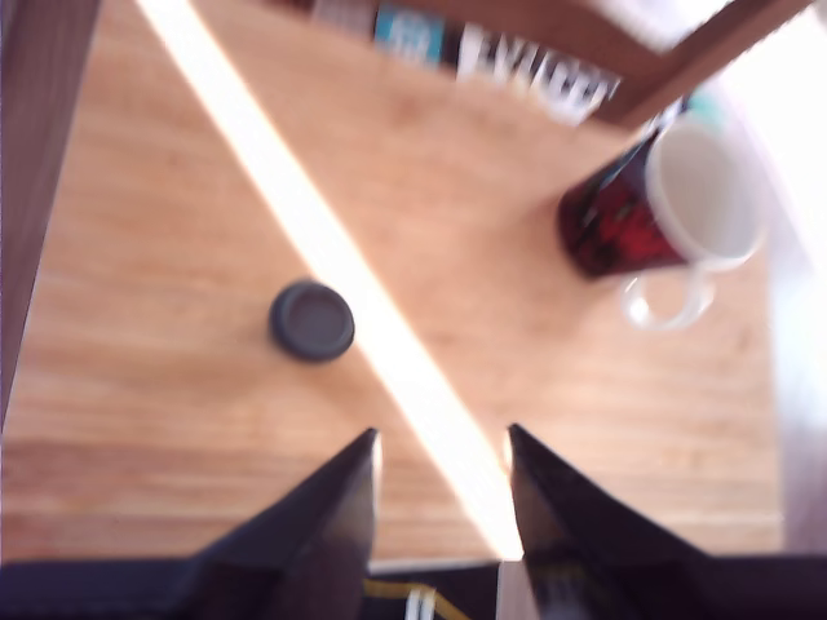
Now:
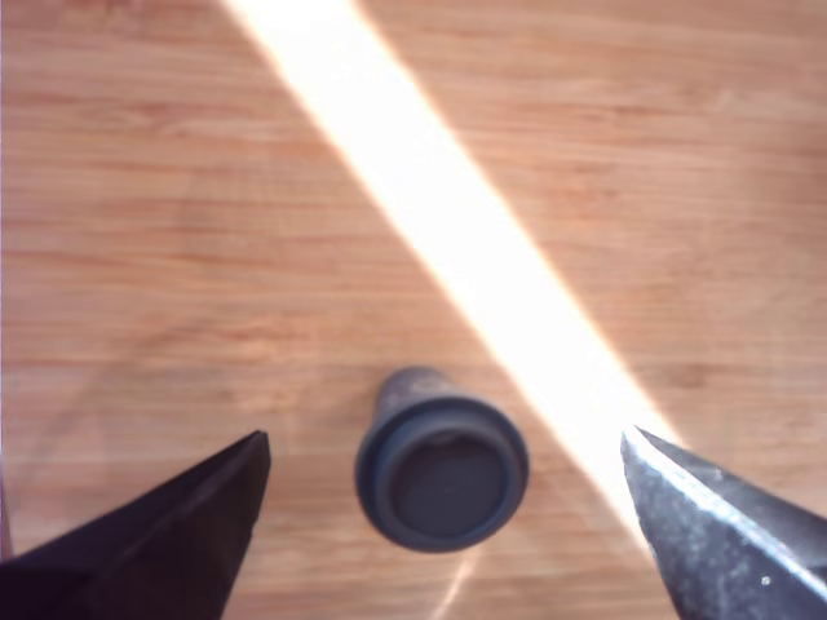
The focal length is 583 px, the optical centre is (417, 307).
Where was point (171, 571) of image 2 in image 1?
on the gripper
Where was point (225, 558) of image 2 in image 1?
on the gripper
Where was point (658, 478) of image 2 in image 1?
on the gripper
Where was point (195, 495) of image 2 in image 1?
on the gripper
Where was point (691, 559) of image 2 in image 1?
on the gripper
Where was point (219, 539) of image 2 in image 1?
on the gripper
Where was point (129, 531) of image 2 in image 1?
on the gripper
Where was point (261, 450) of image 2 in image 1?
on the gripper
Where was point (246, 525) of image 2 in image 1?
on the gripper
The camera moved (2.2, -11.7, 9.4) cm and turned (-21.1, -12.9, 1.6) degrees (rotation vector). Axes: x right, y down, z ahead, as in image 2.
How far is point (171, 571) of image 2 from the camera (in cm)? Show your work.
In image 1: it moves with the camera, so can't triangulate
Estimated depth ≈ 9.3 cm
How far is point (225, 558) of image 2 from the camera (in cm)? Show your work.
In image 1: it moves with the camera, so can't triangulate
Estimated depth ≈ 11.1 cm
